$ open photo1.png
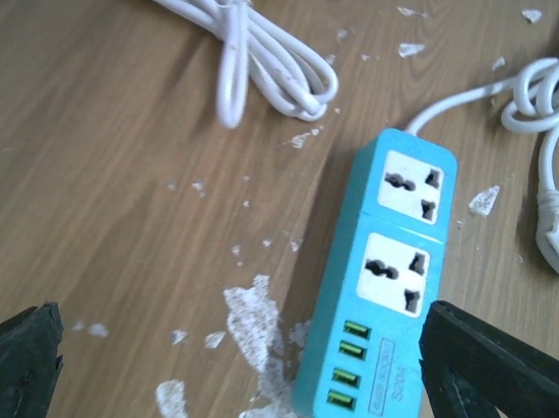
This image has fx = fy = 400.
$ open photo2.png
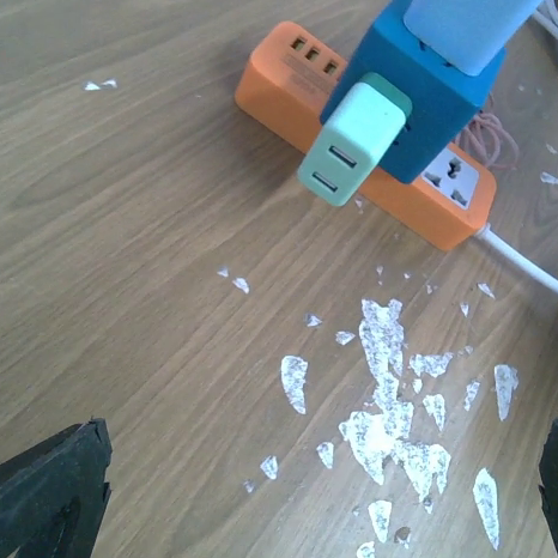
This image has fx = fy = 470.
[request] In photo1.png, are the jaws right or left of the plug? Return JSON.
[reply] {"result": "left"}
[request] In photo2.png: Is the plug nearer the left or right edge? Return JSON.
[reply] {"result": "right"}
